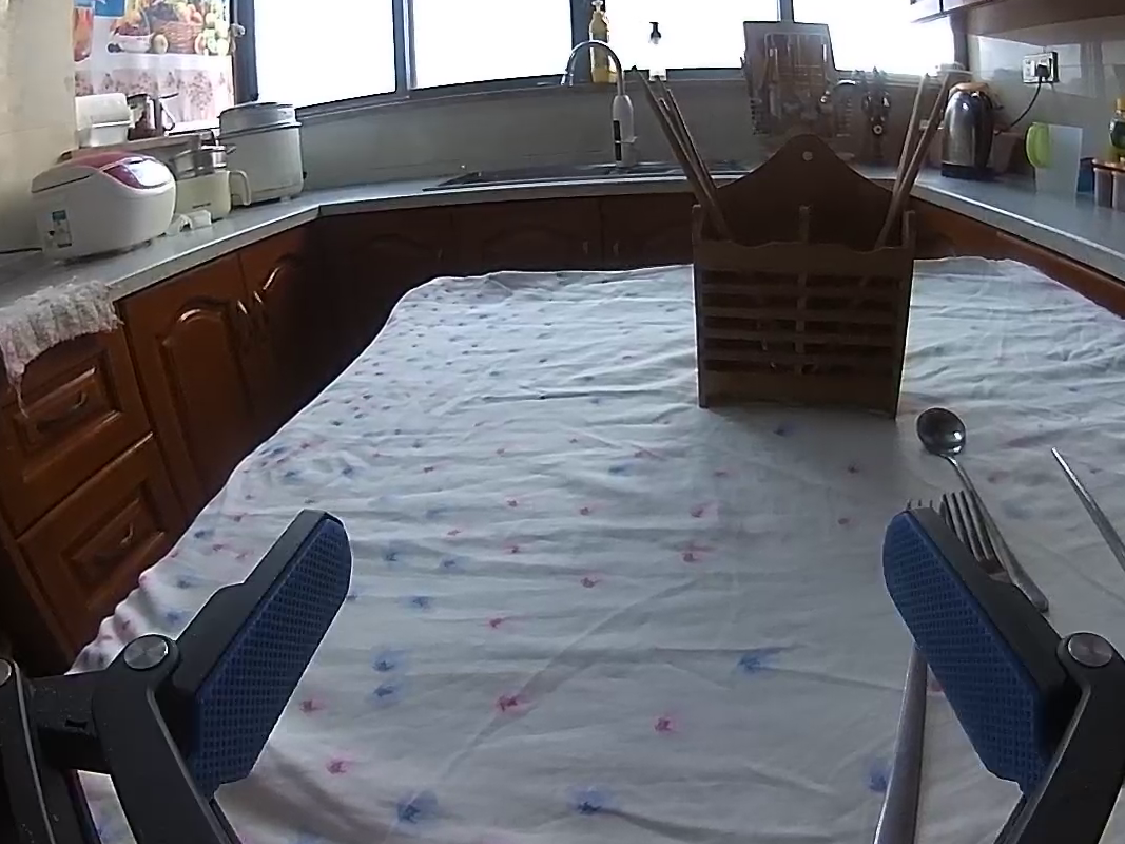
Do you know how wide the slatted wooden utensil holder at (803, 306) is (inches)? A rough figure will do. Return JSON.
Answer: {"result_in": 6}
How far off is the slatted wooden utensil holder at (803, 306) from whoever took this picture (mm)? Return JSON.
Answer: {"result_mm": 413}
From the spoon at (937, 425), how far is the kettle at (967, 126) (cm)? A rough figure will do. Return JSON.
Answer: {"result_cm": 133}
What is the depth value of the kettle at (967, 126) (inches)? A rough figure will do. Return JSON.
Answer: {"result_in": 54}
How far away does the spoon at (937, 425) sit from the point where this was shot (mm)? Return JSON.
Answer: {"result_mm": 374}
